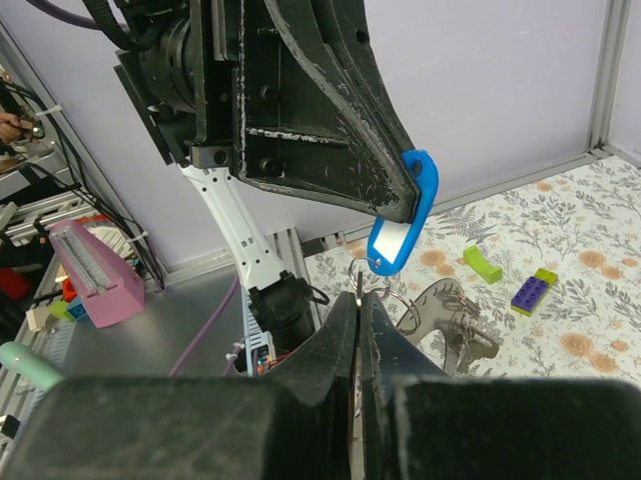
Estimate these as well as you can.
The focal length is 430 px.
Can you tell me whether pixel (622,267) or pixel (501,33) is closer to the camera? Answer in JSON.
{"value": "pixel (622,267)"}
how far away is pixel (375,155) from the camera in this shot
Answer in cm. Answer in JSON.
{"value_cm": 15.2}
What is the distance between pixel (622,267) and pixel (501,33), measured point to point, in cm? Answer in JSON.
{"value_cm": 47.7}
